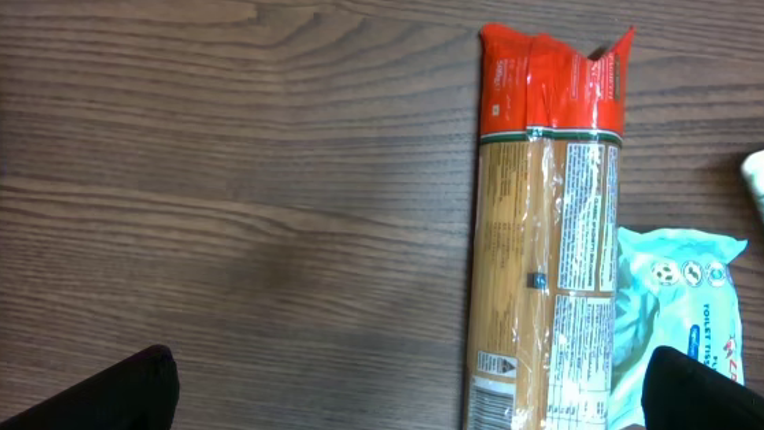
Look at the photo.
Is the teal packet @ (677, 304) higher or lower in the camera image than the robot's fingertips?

In the camera image, the teal packet @ (677, 304) appears higher than the robot's fingertips.

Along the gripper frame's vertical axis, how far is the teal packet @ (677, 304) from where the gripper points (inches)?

Go 3 in down.

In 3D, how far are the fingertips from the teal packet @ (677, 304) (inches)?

8 in away.

